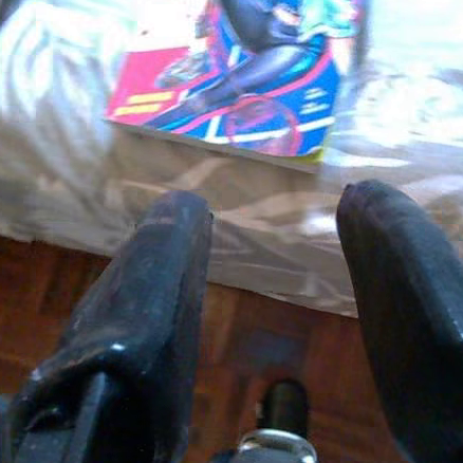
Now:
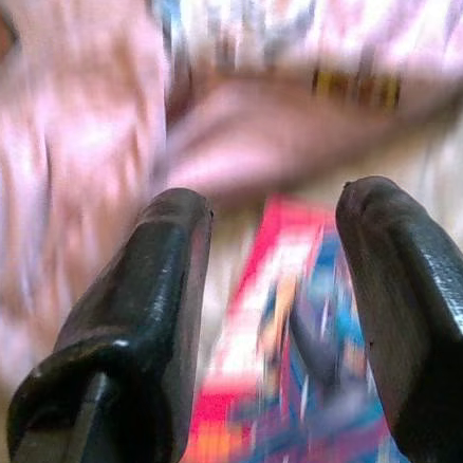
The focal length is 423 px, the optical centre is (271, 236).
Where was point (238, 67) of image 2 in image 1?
out of view
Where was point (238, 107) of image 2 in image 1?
out of view
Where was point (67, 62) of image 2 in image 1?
out of view
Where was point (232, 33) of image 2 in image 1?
out of view
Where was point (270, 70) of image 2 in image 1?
out of view
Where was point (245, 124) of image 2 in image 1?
out of view
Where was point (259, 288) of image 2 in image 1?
out of view
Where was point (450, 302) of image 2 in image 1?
on the gripper
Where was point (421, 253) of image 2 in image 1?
on the gripper
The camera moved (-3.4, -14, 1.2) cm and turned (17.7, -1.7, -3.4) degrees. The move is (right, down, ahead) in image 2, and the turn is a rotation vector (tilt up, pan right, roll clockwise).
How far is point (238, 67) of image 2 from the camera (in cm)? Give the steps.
Same point in image 1: out of view, so can't triangulate
Estimated depth ~ 35.3 cm
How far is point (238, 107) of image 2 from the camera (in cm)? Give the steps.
Same point in image 1: out of view, so can't triangulate
Estimated depth ~ 35.6 cm
